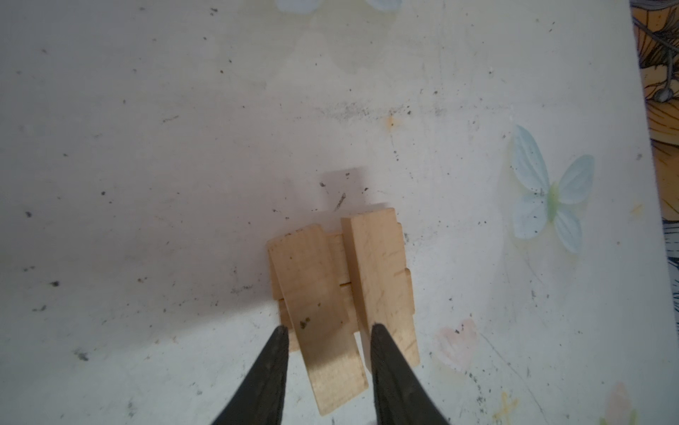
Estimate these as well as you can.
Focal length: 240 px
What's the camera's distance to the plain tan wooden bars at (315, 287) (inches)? Depth: 4.1 inches.
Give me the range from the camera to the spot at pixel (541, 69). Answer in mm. The camera is 202 millimeters from the spot at pixel (541, 69).
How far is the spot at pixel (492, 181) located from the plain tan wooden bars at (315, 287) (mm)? I'd say 156 millimeters.
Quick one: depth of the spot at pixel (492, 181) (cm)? About 17.9 centimeters from the camera.
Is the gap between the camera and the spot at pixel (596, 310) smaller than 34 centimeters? yes
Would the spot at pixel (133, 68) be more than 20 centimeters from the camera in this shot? no
